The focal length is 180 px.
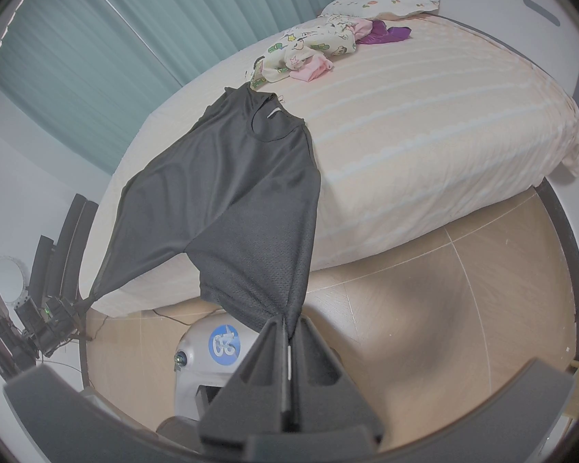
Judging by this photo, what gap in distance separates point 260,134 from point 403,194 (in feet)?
0.844

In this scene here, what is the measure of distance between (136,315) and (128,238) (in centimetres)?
96.8

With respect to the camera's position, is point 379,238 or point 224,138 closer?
point 379,238

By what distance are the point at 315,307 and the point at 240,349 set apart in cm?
29.5

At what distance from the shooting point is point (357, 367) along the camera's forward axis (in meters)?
0.444

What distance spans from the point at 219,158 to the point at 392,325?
627 mm

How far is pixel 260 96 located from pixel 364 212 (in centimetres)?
35.1

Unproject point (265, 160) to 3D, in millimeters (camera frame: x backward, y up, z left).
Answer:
(-264, 111, 37)

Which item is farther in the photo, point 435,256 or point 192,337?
point 435,256

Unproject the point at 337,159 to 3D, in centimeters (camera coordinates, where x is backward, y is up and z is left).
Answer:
(-22.8, 9.8, -6.6)

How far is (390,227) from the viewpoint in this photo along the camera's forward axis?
0.859 ft

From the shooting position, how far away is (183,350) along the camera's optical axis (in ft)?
1.224

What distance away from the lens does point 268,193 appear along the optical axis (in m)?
0.201

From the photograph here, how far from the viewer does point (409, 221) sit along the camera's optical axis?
0.258m

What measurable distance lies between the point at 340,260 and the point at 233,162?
0.262 meters

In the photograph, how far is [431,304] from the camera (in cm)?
43.2

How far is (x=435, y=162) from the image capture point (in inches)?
7.48

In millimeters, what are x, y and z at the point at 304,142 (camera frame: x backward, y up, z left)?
(-249, 133, -24)

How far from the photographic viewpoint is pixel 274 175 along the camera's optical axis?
218mm

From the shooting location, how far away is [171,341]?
0.698 metres

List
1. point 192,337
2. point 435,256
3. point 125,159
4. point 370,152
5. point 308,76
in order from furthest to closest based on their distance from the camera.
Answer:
point 125,159
point 435,256
point 192,337
point 308,76
point 370,152

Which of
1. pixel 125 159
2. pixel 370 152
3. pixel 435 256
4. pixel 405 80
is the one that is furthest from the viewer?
pixel 125 159
